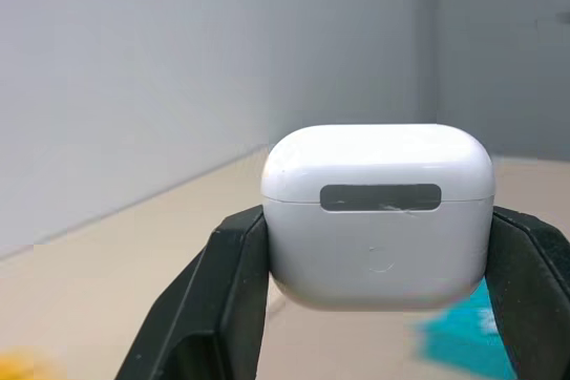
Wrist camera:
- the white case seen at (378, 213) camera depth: 83mm
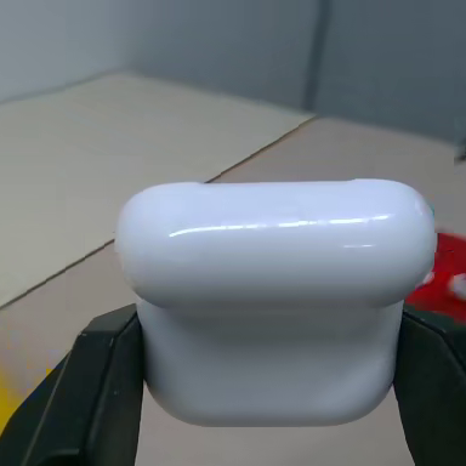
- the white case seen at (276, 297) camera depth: 76mm
